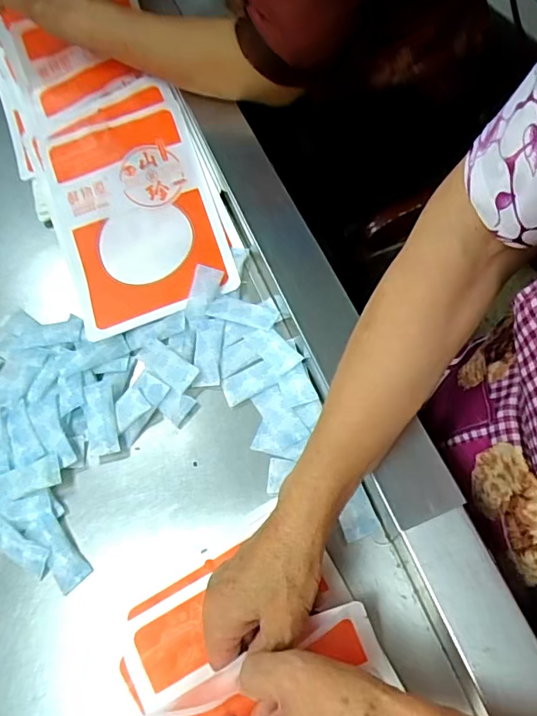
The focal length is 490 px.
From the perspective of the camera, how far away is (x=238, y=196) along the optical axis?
47.6 cm

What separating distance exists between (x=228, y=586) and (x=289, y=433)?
14.3cm

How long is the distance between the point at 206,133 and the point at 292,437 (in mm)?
348

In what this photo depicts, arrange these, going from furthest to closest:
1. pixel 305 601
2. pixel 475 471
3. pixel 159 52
pixel 159 52 → pixel 475 471 → pixel 305 601

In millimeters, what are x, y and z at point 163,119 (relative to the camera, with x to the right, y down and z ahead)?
(-121, -274, 562)

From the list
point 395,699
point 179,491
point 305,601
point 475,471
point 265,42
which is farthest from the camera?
point 265,42

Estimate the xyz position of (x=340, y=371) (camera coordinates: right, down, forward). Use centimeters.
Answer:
(4.8, 0.9, 32.3)

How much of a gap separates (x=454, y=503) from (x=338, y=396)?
106mm

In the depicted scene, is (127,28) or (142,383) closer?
(142,383)

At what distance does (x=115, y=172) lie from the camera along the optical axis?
0.551 metres

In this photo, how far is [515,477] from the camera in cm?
34.9

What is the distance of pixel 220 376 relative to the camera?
464 mm

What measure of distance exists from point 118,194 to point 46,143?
0.362 ft

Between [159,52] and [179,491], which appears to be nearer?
[179,491]

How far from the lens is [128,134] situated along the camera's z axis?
0.566 meters

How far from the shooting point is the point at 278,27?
18.21 inches

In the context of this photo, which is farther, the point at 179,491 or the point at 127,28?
the point at 127,28

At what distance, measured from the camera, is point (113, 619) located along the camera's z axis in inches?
15.08

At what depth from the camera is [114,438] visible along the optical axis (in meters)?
0.451

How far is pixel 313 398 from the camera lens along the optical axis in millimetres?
427

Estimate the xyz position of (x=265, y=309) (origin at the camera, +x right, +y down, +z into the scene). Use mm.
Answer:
(-3, -47, 477)

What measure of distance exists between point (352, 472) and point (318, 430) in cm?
3.4

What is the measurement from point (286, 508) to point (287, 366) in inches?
6.00
